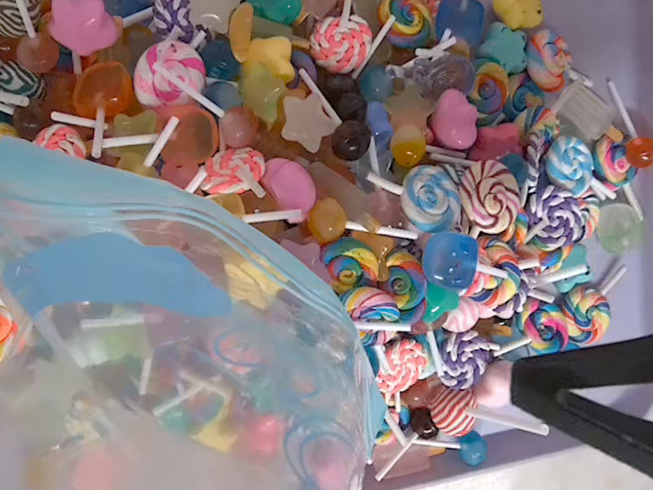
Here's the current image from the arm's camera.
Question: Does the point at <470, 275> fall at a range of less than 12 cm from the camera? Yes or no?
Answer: no

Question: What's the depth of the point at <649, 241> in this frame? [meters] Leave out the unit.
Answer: 0.296

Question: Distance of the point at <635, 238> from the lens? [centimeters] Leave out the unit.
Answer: 28.9

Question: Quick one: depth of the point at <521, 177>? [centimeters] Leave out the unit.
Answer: 25.2

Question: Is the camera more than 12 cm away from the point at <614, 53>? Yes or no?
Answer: yes

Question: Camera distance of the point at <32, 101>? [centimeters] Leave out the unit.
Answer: 21.9

